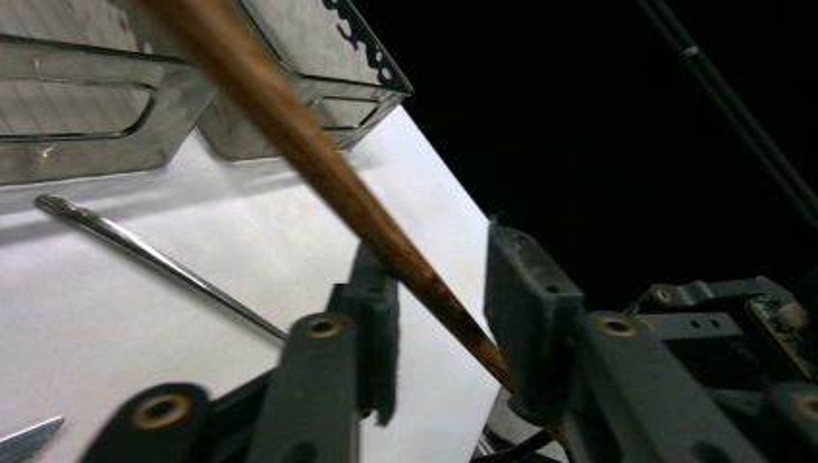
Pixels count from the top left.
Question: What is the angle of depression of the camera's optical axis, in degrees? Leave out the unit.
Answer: 30

